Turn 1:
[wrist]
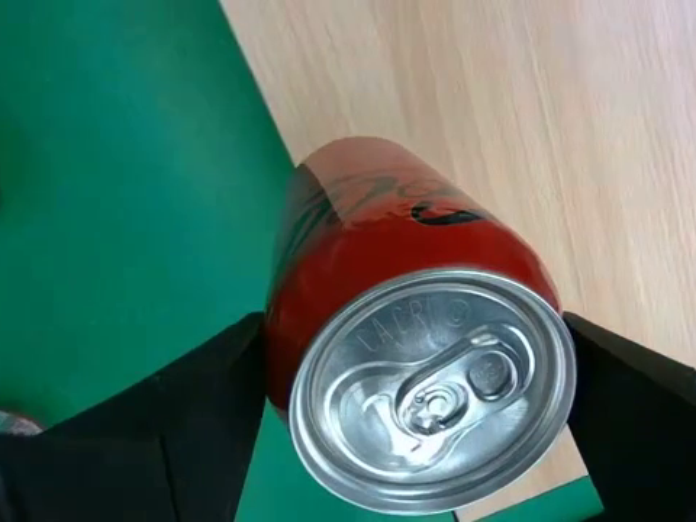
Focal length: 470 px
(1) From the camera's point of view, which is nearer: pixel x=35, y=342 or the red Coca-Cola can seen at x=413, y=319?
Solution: red Coca-Cola can seen at x=413, y=319
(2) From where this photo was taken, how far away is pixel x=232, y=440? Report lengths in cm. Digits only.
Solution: 8.3
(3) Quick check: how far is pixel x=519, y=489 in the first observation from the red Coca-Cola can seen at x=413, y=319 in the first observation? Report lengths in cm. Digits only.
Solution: 26.8
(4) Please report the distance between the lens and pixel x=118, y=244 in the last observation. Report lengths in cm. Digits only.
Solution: 26.8
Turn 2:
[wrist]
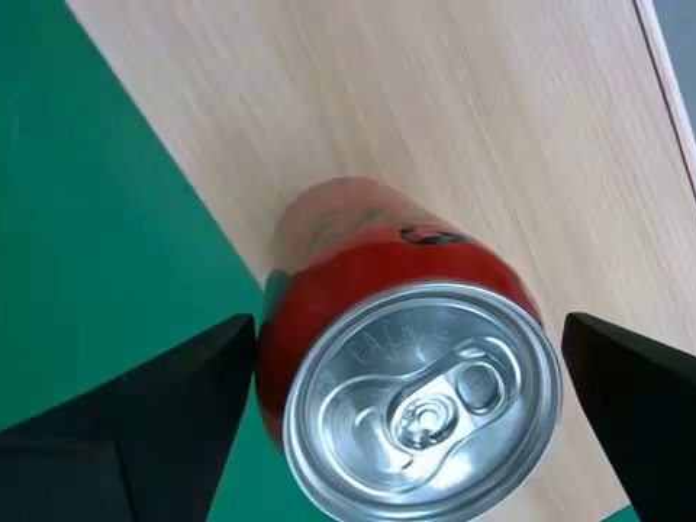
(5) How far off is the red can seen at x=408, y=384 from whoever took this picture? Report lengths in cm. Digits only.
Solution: 9.0
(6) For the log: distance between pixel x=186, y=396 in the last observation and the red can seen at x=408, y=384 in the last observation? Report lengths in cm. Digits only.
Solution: 4.0
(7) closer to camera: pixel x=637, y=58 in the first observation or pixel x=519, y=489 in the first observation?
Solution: pixel x=637, y=58 in the first observation
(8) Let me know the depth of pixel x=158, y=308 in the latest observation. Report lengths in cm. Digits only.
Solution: 25.4
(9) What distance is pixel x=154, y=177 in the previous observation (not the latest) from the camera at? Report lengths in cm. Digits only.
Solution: 25.7
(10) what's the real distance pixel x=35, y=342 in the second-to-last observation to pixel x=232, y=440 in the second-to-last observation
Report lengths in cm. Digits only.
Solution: 25.9
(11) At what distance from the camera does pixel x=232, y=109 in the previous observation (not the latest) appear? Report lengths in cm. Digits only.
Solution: 24.8
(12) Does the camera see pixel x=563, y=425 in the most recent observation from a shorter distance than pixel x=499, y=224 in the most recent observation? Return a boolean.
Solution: false
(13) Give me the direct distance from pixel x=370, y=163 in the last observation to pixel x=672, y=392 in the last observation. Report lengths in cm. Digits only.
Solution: 14.8
